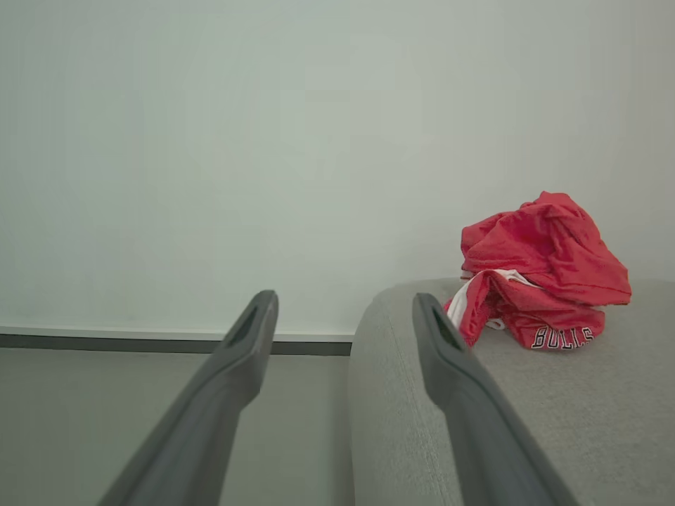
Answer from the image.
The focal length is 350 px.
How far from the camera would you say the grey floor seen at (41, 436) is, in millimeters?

627 mm.

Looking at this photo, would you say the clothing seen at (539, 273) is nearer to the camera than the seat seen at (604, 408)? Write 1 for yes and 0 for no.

0

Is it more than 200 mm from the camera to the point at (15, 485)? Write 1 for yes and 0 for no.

1

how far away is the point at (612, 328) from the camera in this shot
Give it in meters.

0.377 m.

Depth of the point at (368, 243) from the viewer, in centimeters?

78.6 cm.

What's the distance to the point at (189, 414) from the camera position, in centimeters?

6.6 cm.

